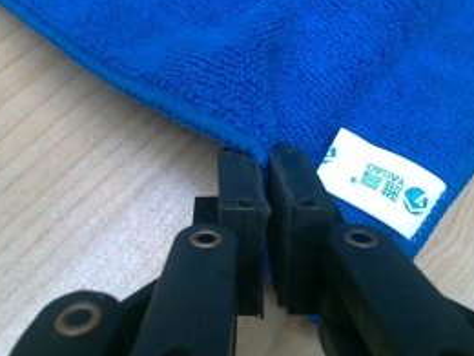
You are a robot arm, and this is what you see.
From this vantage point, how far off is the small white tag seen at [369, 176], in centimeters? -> Roughly 10.3 centimeters.
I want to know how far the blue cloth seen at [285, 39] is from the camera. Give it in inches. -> Around 4.7 inches.
